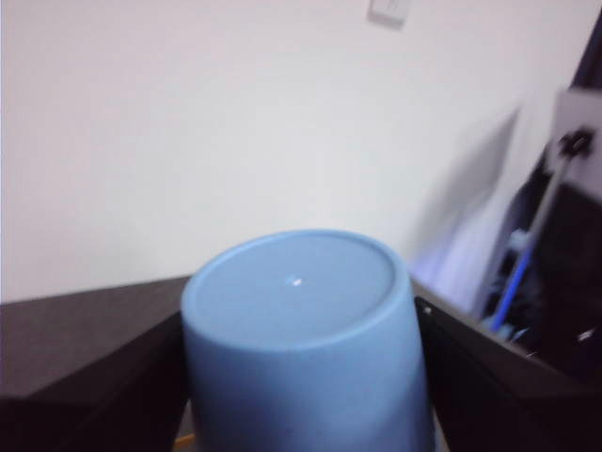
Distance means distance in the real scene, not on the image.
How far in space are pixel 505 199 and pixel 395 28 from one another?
60.6 centimetres

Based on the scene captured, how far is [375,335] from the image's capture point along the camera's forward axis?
9.2 cm

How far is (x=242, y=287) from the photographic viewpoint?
10.6 centimetres

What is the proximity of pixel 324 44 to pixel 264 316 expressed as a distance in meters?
0.701

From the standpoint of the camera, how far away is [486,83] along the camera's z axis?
960 mm

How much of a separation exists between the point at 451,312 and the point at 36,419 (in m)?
1.006

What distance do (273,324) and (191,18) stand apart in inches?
23.53

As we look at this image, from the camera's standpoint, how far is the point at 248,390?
8.9 centimetres

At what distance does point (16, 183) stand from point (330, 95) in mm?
496

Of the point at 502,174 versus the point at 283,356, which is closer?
the point at 283,356

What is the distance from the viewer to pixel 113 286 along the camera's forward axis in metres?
0.674

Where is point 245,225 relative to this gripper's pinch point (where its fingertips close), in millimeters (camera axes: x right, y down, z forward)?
(-113, -29, 634)

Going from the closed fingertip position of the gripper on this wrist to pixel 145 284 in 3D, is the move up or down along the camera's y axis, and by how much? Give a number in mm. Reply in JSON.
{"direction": "down", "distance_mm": 71}

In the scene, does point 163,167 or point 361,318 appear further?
point 163,167

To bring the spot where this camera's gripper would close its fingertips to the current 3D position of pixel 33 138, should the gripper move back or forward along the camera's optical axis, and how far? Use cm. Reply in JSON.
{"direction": "forward", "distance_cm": 40.1}

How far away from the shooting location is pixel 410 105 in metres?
0.875

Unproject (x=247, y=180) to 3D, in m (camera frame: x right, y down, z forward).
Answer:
(-0.103, -0.079, 0.731)

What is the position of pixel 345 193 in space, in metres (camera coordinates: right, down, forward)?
(0.077, -0.067, 0.870)

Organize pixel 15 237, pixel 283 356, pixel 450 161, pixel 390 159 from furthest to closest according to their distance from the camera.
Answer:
pixel 450 161 → pixel 390 159 → pixel 15 237 → pixel 283 356

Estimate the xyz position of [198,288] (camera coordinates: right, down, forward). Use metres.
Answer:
(-0.028, 0.016, 0.108)

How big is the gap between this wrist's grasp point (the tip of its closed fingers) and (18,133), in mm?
544

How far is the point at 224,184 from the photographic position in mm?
708

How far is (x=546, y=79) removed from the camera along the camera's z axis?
1.052 meters

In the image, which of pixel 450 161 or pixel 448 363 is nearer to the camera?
pixel 448 363

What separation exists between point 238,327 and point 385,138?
32.32 inches

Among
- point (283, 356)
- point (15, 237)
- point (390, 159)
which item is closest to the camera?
point (283, 356)

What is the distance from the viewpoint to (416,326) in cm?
10.6
